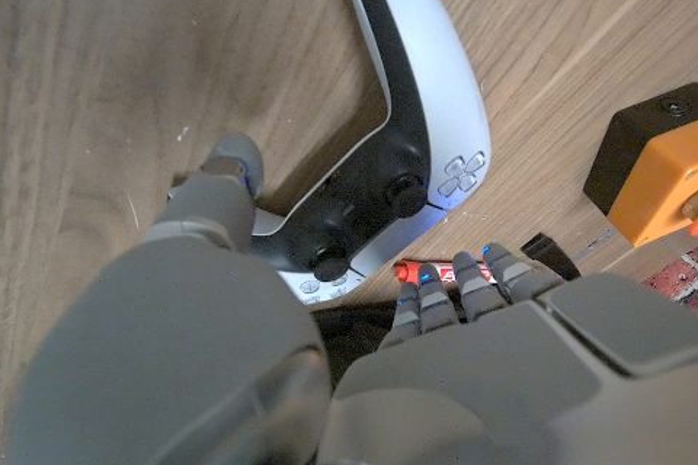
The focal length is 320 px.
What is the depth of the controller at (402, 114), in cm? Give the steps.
Physical span: about 14.6 cm
Endpoints: (330, 300), (444, 9)
Span in pixels = sqrt((444 - 330)^2 + (300 - 9)^2) = 313 px
Distance from the camera = focal length * physical span / span in pixels = 320 * 14.6 / 313 = 14.9 cm
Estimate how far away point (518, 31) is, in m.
0.166
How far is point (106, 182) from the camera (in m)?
0.152
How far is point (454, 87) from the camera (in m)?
0.131
